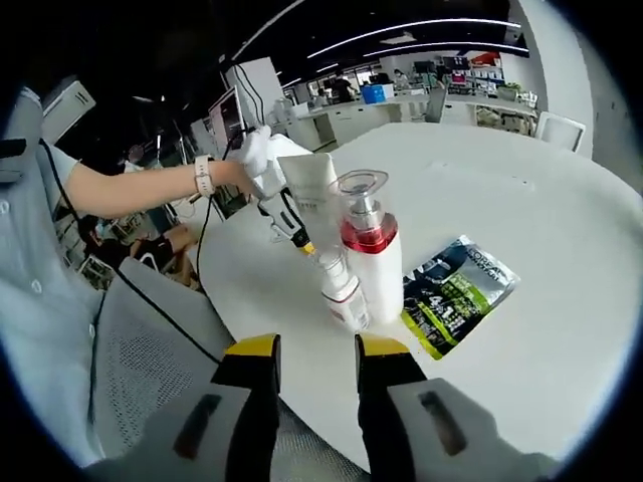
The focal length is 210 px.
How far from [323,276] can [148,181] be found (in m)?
0.311

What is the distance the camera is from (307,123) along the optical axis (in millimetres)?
3291

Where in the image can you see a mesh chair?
[141, 373]

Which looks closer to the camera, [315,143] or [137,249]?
[137,249]

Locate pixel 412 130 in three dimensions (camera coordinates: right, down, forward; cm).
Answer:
(42.0, -50.1, 79.5)

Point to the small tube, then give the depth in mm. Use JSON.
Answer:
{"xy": [342, 291], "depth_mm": 163}

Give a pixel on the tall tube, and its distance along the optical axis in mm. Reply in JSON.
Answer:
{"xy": [311, 181], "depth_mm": 161}

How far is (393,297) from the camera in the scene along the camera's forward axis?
18.8cm

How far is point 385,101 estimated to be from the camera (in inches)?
83.35

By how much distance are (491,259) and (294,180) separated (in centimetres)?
27.2

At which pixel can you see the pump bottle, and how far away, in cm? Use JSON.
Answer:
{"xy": [370, 256], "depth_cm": 15.1}

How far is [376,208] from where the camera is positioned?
0.459ft

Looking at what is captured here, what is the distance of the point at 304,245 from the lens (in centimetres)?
29.3

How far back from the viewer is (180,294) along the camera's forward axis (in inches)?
11.64

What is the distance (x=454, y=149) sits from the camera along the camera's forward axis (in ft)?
1.735

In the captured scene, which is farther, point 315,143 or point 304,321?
point 315,143

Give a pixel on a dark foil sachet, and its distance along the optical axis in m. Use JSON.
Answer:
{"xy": [458, 297], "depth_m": 0.202}

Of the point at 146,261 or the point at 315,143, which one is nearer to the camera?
the point at 146,261

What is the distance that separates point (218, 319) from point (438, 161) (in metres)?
0.636

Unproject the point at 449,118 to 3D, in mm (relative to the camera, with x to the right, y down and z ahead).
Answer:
(1306, -1224, 1566)

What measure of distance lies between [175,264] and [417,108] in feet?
11.797

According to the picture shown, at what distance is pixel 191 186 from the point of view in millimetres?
271
